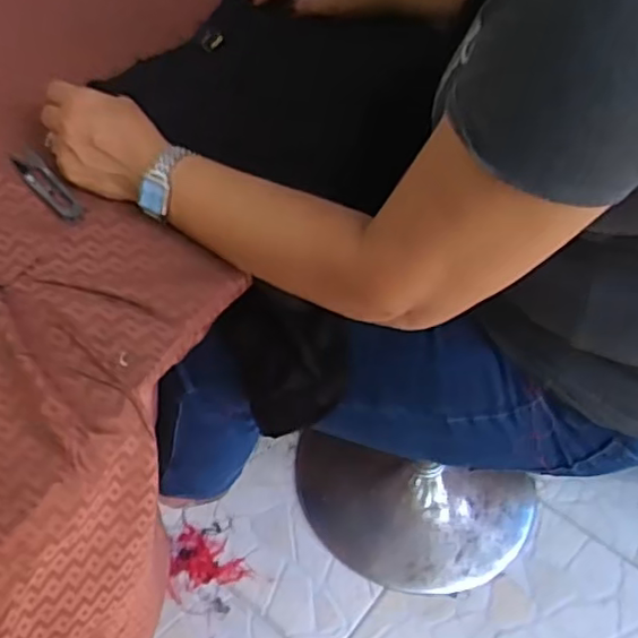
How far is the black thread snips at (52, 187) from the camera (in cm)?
60.3
